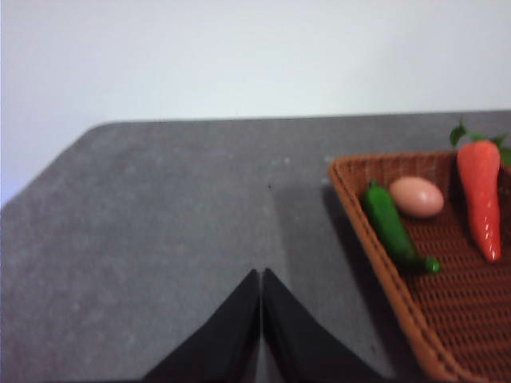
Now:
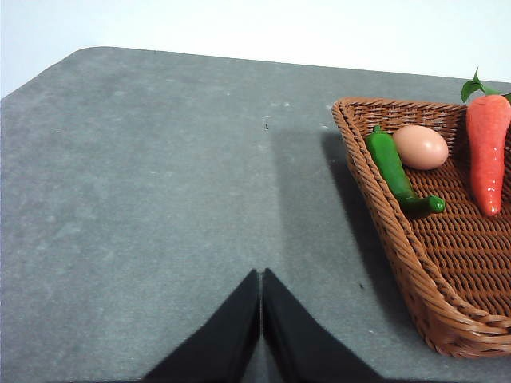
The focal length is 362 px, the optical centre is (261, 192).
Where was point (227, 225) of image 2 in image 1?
hidden
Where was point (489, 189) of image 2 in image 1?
[487, 235]
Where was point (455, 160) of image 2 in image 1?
[454, 203]
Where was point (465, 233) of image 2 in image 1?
[468, 282]
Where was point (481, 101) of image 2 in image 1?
[469, 149]
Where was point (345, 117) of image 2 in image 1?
[340, 178]
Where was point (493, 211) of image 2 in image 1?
[494, 256]
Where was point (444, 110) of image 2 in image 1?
[435, 158]
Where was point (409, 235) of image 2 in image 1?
[407, 303]
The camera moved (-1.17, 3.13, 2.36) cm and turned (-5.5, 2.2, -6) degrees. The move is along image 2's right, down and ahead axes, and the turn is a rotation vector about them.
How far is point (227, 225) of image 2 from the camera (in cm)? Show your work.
Match in image 1: hidden, so can't triangulate
Depth: about 31.4 cm
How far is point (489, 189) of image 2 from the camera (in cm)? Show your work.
Match in image 1: (487, 235)
Lens distortion: small
Without the rotation = (487, 235) rotated by (5.5, -2.2, 6) degrees = (462, 221)
Disparity in y = 221 - 189 = 32 px
Pixels from centre = 221 - 192 = 29 px
Depth = (focal length * move down - pixels from centre * move ahead) / disparity = (362 * 3.13 - 29 * 2.36) / 32 = (1133.06 - 68.44) / 32 = 1064.62 / 32 = 33.3 cm
